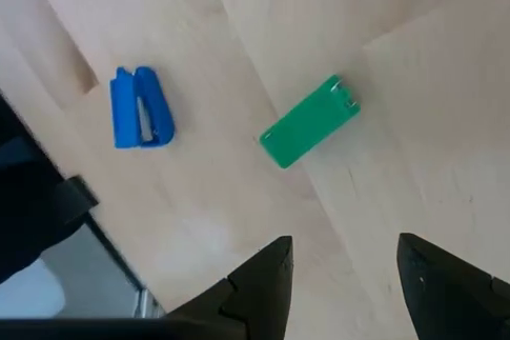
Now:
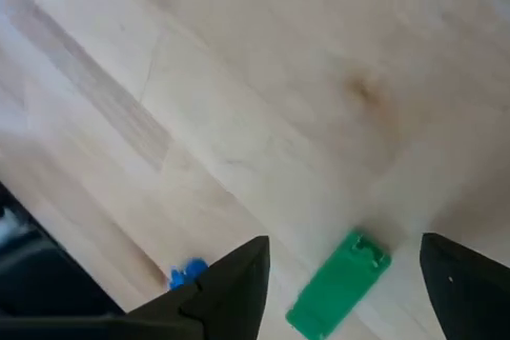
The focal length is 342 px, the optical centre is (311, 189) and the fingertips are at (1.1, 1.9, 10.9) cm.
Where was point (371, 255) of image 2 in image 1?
[346, 96]
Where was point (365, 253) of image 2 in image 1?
[341, 92]
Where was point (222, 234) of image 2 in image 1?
[200, 55]
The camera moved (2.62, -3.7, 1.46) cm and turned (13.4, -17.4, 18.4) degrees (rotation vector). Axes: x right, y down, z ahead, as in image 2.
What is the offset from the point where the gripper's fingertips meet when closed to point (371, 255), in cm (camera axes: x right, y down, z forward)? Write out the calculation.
In image 1: (346, 96)
Lens distortion: small
Without the rotation = (346, 96) rotated by (-13.4, 17.4, -18.4) degrees = (432, 151)
Parallax in y = 151 - 255 = -104 px
Pixels from centre = 151 - 189 = -38 px
Depth = (focal length * move down - pixels from centre * move ahead) / parallax = (342 * (-3.7) - (-38) * 1.46) / (-104) = (-1265.4 - (-55.48)) / (-104) = -1209.92 / (-104) = 11.6 cm
Right of the camera = (x - centre x) * depth / focal length = (371 - 311) * 11.6 / 342 = 2.0 cm
Down from the camera = (y - centre y) * depth / focal length = (255 - 189) * 11.6 / 342 = 2.2 cm
Offset = (right, down, depth) - fingertips = (2.0, 2.2, 11.6) - (1.1, 1.9, 10.9) = (0.9, 0.3, 0.7) cm
Between the fingers? maybe
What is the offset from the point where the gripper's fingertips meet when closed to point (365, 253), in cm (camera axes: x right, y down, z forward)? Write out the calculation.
In image 1: (341, 92)
Lens distortion: small
Without the rotation = (341, 92) rotated by (-13.4, 17.4, -18.4) degrees = (426, 149)
Parallax in y = 149 - 253 = -104 px
Pixels from centre = 149 - 189 = -40 px
Depth = (focal length * move down - pixels from centre * move ahead) / parallax = (342 * (-3.7) - (-40) * 1.46) / (-104) = (-1265.4 - (-58.4)) / (-104) = -1207 / (-104) = 11.6 cm
Right of the camera = (x - centre x) * depth / focal length = (365 - 311) * 11.6 / 342 = 1.8 cm
Down from the camera = (y - centre y) * depth / focal length = (253 - 189) * 11.6 / 342 = 2.2 cm
Offset = (right, down, depth) - fingertips = (1.8, 2.2, 11.6) - (1.1, 1.9, 10.9) = (0.7, 0.3, 0.7) cm
Between the fingers? maybe
